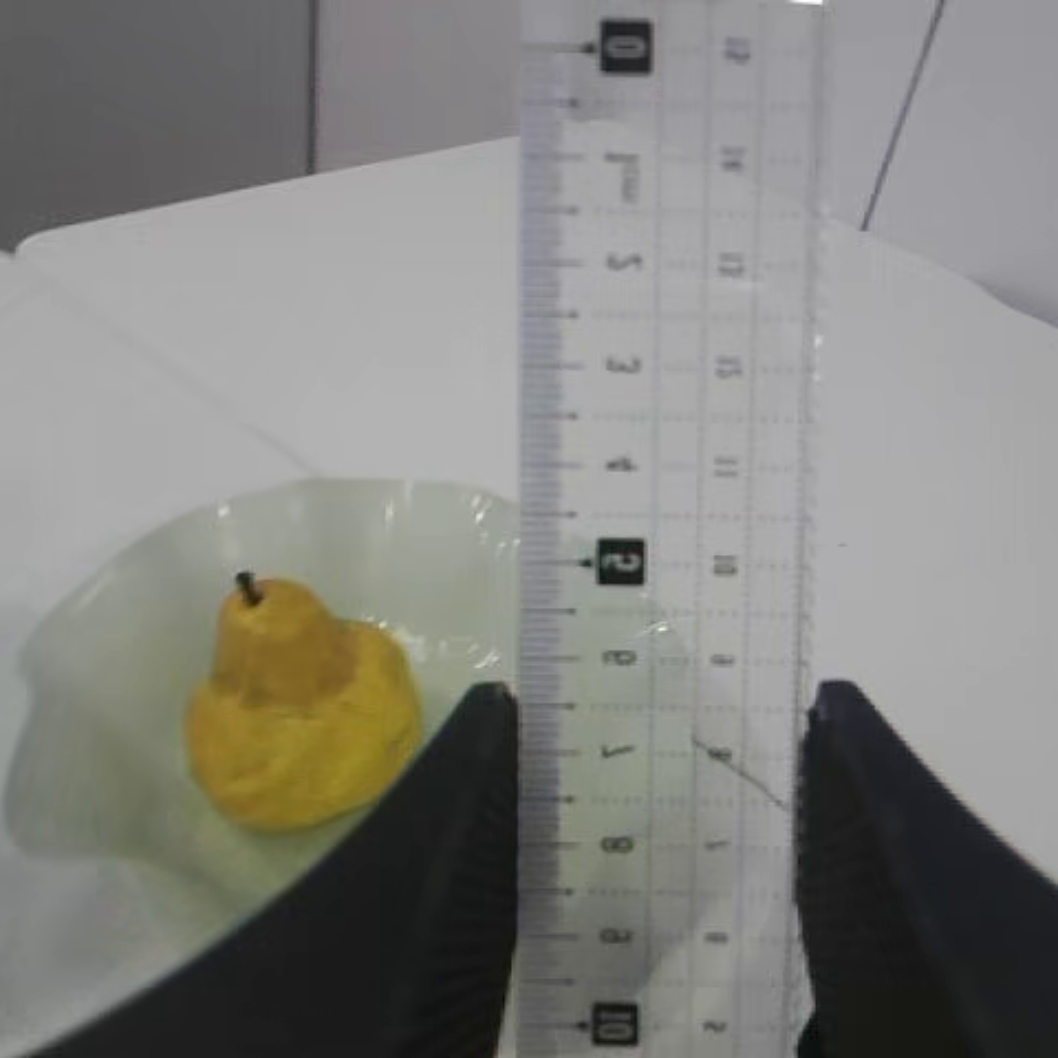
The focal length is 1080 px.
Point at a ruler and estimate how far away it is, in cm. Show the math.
Position in the image: (673, 111)
Endpoints: (523, 528), (810, 529)
Size in pixels = √((810 − 523)² + (529 − 528)²) = 287 px
Physical size ≈ 3.0 cm
Depth = focal length × physical size / size in pixels = 1080 × 3.0 / 287 = 11.3 cm
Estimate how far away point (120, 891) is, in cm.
34.5
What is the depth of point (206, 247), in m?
0.708
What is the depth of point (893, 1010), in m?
0.078
